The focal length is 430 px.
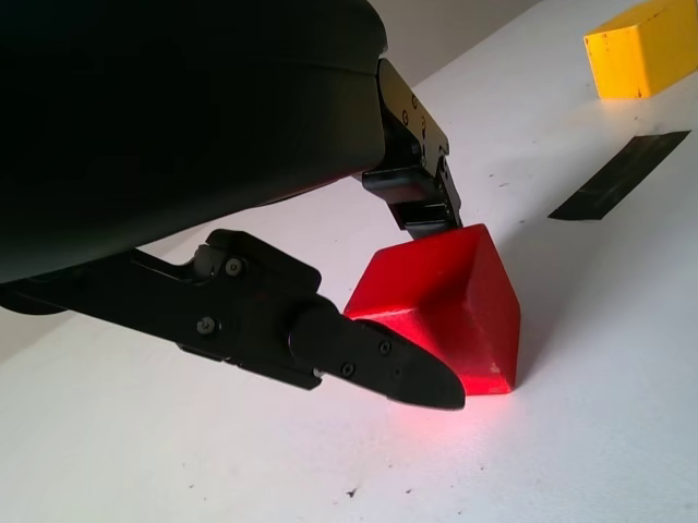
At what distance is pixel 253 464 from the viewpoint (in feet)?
0.62

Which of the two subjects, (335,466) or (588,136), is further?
(588,136)

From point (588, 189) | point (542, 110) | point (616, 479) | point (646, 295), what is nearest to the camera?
point (616, 479)

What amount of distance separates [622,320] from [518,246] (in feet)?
0.21

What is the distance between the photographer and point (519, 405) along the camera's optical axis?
0.483 feet

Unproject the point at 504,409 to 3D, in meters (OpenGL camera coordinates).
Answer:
(0.055, -0.053, -0.149)

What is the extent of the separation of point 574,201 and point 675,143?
58mm

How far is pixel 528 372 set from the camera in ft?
0.51

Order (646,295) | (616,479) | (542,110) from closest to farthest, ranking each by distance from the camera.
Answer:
1. (616,479)
2. (646,295)
3. (542,110)

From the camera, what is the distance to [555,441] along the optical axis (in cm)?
13.2

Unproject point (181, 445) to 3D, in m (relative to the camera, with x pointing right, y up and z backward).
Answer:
(-0.088, -0.100, -0.226)

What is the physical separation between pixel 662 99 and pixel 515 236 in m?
0.14

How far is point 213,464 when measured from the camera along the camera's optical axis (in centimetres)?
20.3

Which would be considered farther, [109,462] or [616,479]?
[109,462]

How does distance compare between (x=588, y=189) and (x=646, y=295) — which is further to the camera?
(x=588, y=189)

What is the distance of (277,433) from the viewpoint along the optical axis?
0.20 metres

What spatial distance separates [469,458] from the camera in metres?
0.14

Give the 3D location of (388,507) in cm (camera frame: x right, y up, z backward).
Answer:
(1.4, -8.3, -14.2)

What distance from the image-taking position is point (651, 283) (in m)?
0.16

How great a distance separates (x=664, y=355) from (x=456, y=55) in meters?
0.63

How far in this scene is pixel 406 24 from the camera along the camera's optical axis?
624mm

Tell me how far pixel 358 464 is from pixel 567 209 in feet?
0.52

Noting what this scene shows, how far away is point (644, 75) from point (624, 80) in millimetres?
15
